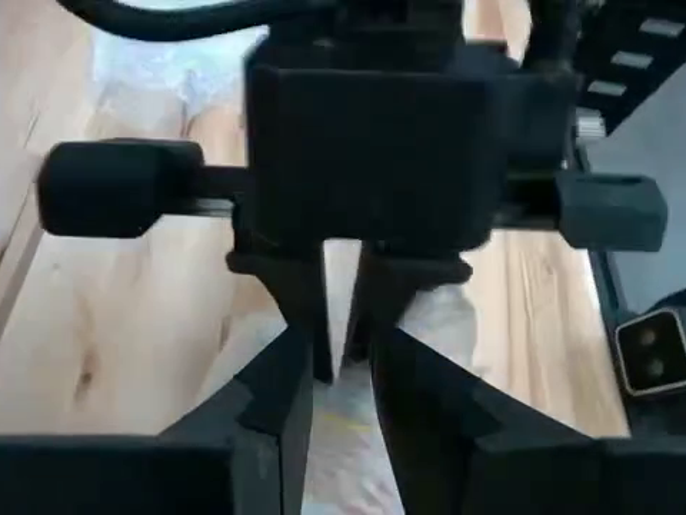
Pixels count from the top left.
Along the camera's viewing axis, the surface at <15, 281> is 246 mm out.
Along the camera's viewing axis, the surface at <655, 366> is 258 mm out.
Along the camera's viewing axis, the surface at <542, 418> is 65 mm out.
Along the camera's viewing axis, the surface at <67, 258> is 258 mm out.
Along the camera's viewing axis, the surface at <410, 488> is 79 mm out.
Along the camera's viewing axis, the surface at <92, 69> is 327 mm out.
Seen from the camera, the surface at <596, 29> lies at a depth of 508 mm.
